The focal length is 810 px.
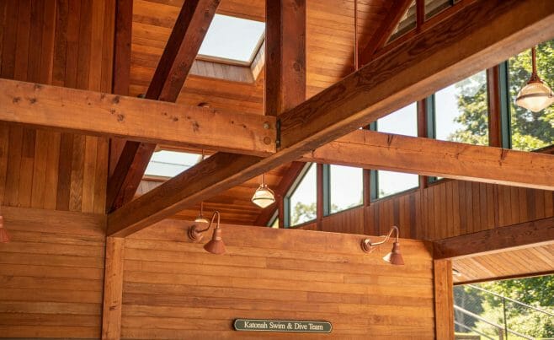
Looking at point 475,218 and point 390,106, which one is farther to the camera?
point 475,218

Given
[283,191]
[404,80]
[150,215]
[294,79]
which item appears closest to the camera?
[404,80]

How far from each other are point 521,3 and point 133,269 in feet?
21.2

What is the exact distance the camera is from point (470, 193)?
990cm

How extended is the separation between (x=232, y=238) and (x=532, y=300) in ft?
40.2

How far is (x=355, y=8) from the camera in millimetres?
4680

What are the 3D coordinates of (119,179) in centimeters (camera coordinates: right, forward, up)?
(-159, 816, -9)

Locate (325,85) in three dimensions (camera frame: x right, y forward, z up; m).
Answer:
(0.75, 12.53, 1.30)

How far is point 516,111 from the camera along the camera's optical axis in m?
9.48

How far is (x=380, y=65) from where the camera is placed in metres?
3.94

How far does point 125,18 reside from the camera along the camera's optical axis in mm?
9133

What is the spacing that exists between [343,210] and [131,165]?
561 centimetres

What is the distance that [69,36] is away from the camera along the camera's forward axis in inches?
348

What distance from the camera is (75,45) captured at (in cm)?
888

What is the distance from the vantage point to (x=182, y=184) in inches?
255

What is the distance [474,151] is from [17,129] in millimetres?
4886

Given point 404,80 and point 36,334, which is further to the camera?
point 36,334

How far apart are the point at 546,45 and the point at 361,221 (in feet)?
13.3

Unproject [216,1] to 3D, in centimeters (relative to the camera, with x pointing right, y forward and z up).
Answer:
(-46, 618, 128)

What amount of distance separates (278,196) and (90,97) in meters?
9.87

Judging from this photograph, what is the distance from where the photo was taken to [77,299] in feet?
27.4

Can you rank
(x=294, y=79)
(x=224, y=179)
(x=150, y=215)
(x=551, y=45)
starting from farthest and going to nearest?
1. (x=551, y=45)
2. (x=150, y=215)
3. (x=224, y=179)
4. (x=294, y=79)

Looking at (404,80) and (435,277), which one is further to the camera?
(435,277)
